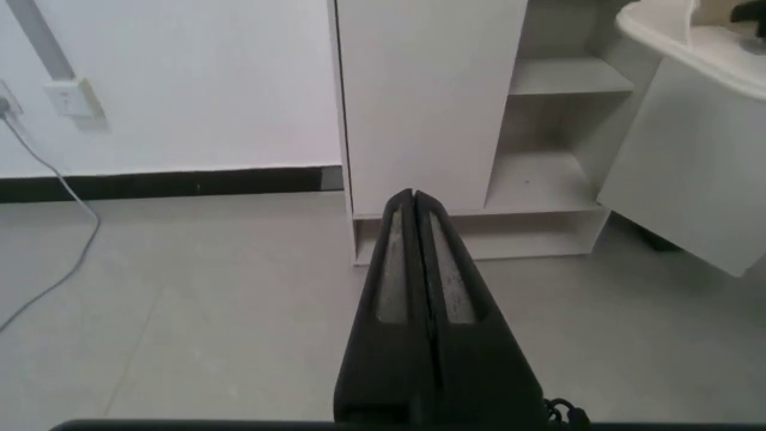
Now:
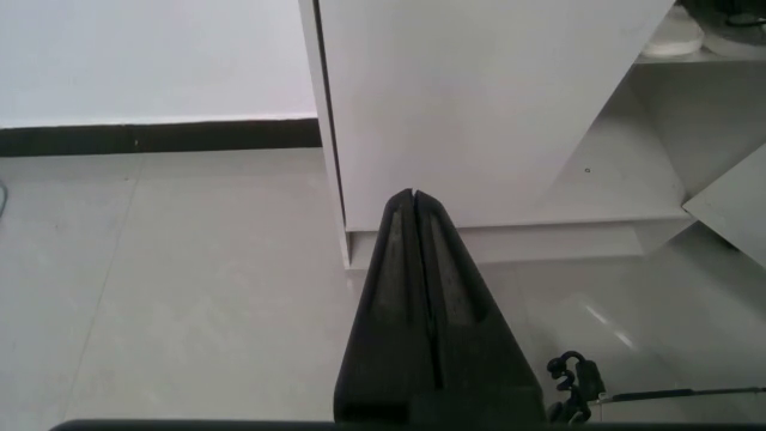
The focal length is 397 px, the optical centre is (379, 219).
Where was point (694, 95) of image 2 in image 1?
[587, 127]
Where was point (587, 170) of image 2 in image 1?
[525, 181]
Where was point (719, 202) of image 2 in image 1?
[612, 188]
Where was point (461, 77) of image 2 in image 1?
[419, 92]
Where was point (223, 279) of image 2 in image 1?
[259, 273]
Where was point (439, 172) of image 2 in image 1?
[415, 163]
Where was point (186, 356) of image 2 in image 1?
[230, 323]
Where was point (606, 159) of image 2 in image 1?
[538, 174]
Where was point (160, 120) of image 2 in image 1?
[220, 168]
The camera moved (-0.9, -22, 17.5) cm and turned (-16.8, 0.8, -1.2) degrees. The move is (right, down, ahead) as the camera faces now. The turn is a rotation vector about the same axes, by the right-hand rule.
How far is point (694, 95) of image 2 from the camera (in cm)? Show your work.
Match in image 1: (587, 127)
Lens distortion: small
Without the rotation = (587, 127) rotated by (16.8, -0.8, 1.2) degrees = (608, -2)
Parallax in y = -2 − 95 = -97 px
Pixels from centre = -2 − 219 = -221 px
Depth = (focal length × move down − pixels from centre × move ahead) / parallax = (397 × (-22) − (-221) × 17.5) / (-97) = (-8734 − (-3867.5)) / (-97) = -4866.5 / (-97) = 50.2 cm
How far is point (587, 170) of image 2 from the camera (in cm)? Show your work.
Match in image 1: (525, 181)
Lens distortion: small
Without the rotation = (525, 181) rotated by (16.8, -0.8, 1.2) degrees = (531, 60)
Parallax in y = 60 − 170 = -110 px
Pixels from centre = 60 − 219 = -159 px
Depth = (focal length × move down − pixels from centre × move ahead) / parallax = (397 × (-22) − (-159) × 17.5) / (-110) = (-8734 − (-2782.5)) / (-110) = -5951.5 / (-110) = 54.1 cm
